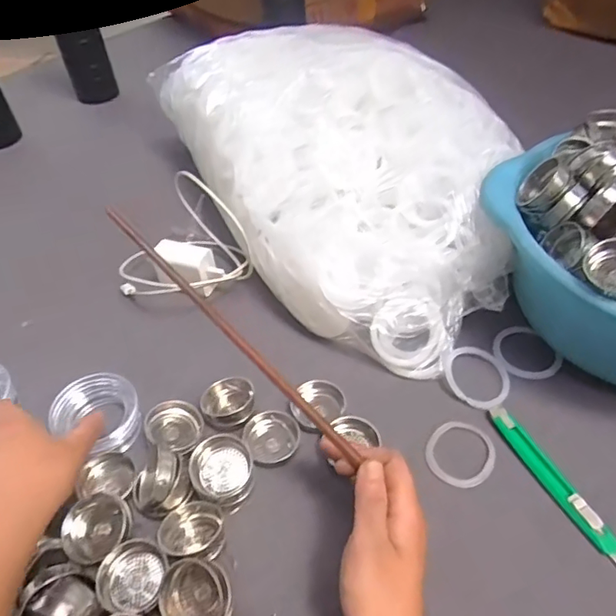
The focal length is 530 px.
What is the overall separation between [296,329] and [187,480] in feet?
0.590

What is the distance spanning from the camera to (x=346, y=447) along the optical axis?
1.095ft

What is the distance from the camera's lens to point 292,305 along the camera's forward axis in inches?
19.60

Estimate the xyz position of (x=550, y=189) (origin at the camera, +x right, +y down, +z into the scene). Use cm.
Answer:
(19.2, -9.4, 41.9)

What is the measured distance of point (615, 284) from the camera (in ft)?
1.222

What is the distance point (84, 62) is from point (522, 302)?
2.486ft

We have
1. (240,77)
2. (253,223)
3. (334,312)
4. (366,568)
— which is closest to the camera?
(366,568)

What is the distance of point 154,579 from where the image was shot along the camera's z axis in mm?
360

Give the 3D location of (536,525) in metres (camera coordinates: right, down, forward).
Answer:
(0.162, 0.154, 0.375)

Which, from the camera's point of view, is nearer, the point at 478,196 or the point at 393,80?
the point at 478,196

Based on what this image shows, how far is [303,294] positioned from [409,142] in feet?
0.605

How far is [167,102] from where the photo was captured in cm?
65.4

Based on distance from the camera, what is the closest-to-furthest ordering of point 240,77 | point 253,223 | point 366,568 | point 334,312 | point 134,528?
point 366,568, point 134,528, point 334,312, point 253,223, point 240,77

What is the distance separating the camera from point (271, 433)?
0.426 metres

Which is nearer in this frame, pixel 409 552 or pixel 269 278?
pixel 409 552

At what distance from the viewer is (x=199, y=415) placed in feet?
1.433

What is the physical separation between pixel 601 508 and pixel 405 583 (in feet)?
0.623

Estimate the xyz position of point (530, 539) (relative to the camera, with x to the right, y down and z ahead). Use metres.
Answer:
(0.155, 0.161, 0.369)

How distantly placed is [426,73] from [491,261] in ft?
0.671

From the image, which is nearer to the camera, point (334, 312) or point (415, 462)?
point (415, 462)

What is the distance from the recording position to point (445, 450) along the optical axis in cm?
41.6

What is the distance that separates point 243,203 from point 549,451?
0.344 metres

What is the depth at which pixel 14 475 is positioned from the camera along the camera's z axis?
317 mm
